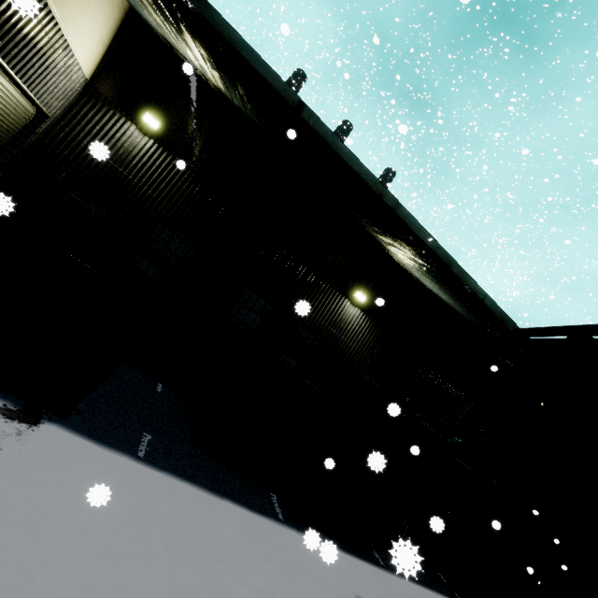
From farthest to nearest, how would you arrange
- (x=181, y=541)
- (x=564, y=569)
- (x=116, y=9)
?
(x=564, y=569)
(x=116, y=9)
(x=181, y=541)

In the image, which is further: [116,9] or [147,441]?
[116,9]

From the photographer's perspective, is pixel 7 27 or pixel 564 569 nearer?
pixel 7 27

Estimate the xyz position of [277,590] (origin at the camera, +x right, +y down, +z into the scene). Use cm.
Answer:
(-26, 343, 353)

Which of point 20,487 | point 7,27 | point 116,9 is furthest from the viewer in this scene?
point 116,9

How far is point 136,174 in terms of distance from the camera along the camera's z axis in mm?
9195

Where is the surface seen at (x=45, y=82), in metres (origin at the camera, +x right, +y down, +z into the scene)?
(-6.23, -5.32, 7.35)

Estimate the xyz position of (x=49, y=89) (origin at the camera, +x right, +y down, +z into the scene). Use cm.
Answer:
(-633, -531, 757)

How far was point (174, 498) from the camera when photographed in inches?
152

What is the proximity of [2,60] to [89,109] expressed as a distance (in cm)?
265

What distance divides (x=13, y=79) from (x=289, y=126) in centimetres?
654

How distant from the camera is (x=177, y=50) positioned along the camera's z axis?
335 inches

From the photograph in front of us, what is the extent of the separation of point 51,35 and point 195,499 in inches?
390

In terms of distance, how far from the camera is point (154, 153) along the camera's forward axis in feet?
30.6

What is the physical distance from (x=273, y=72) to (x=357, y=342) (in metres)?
9.83

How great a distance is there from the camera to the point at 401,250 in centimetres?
847

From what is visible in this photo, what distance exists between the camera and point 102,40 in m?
8.03

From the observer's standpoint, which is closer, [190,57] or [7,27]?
[7,27]

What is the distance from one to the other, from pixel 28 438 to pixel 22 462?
1.27 feet

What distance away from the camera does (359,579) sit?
4.82 meters

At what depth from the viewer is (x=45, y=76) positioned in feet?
23.7

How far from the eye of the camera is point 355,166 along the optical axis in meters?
4.92

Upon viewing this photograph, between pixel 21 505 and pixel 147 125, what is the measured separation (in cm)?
997
